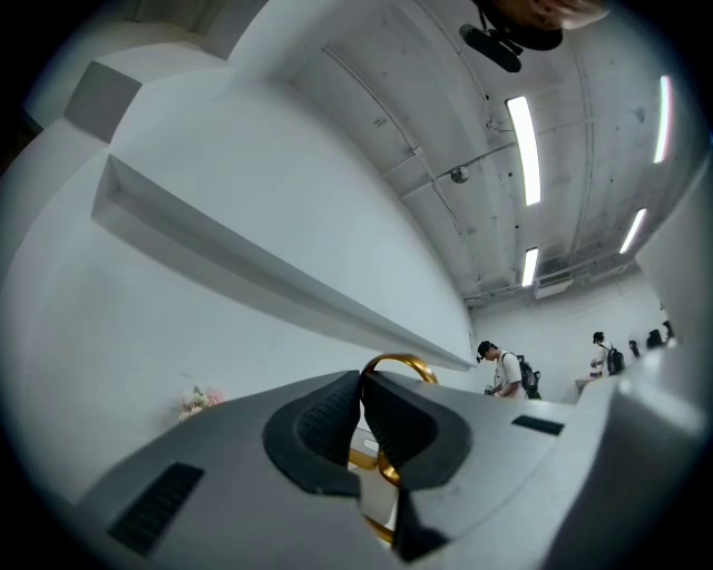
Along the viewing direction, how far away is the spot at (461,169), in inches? Approx. 55.1 inches
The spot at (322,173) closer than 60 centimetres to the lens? No
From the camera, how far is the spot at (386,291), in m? Approx. 1.032 metres
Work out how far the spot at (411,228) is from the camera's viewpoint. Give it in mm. Approx. 1971 millimetres
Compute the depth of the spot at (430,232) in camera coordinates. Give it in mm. Approx. 2420 millimetres
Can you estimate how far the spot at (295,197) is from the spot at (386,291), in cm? Approx. 72.1 centimetres
